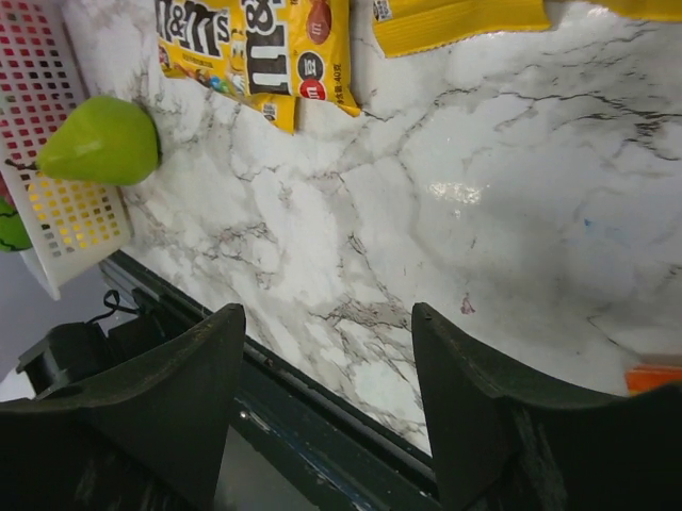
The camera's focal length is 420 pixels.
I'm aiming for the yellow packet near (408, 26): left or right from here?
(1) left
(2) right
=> (2) right
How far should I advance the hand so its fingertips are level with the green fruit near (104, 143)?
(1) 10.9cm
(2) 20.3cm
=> (2) 20.3cm
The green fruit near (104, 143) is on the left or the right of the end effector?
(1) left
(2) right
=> (1) left
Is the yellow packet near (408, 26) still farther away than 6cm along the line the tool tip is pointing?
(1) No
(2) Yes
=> (2) Yes
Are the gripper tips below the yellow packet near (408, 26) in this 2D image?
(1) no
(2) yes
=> (2) yes
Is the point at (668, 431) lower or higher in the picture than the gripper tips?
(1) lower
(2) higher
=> (1) lower
